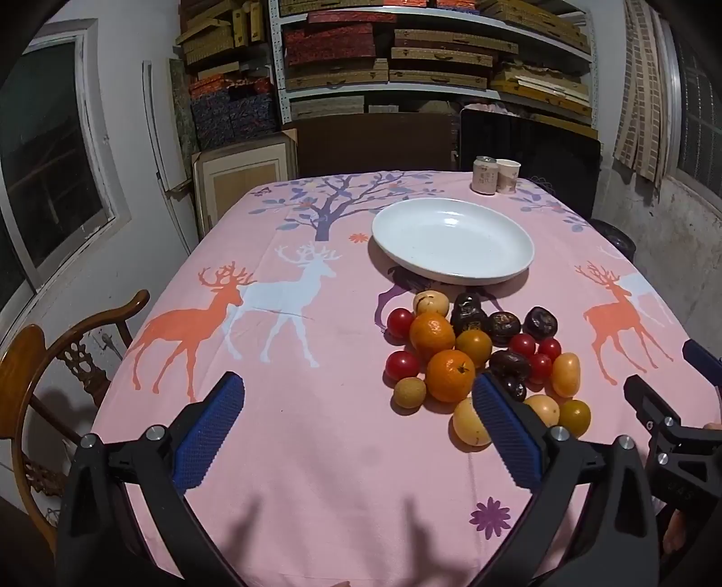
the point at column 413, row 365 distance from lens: 241 millimetres.
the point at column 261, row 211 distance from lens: 581 millimetres.
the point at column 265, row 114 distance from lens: 1280 millimetres.
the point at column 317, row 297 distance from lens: 351 millimetres.
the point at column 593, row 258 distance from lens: 381 millimetres.
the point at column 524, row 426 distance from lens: 70 millimetres.
